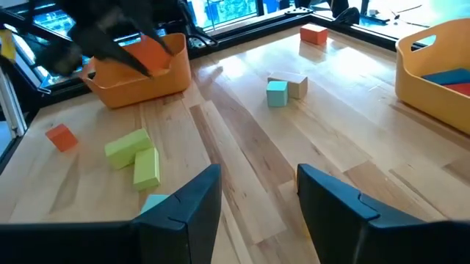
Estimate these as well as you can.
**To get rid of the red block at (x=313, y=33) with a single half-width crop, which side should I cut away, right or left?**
right

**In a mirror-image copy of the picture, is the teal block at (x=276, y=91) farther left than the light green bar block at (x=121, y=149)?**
yes

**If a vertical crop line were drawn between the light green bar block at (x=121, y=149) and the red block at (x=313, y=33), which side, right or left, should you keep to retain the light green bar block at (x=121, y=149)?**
left

